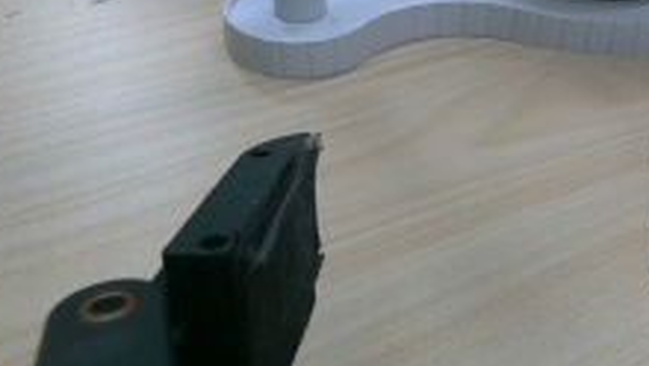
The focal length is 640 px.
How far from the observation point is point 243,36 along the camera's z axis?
0.785 feet

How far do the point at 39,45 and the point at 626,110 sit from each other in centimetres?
22.2

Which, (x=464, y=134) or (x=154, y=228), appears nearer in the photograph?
(x=154, y=228)

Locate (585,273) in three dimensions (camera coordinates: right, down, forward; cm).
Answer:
(7.0, 2.5, 16.5)

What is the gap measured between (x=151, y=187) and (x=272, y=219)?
0.12 meters

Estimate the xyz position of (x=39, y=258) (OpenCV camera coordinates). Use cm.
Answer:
(-7.1, 1.9, 18.0)

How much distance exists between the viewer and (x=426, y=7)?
0.25 m

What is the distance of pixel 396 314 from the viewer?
160 millimetres

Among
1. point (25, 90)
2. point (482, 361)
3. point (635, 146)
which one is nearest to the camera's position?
point (482, 361)

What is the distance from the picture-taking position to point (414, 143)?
20.9 cm

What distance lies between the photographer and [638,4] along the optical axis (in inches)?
9.67

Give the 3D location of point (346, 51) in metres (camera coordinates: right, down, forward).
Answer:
(0.009, -0.049, 0.238)

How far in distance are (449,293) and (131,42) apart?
166mm

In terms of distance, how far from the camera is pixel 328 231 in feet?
0.60

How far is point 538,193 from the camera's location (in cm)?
18.9

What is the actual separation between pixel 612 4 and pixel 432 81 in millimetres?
87

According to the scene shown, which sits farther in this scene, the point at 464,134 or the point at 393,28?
the point at 393,28

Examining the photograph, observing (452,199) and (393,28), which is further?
(393,28)

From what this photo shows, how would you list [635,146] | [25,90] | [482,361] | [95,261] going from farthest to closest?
[25,90]
[635,146]
[95,261]
[482,361]

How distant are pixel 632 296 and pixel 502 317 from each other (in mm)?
36

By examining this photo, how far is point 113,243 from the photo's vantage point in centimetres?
18.2

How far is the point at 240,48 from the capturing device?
24.3 cm

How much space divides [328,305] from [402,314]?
0.02 meters
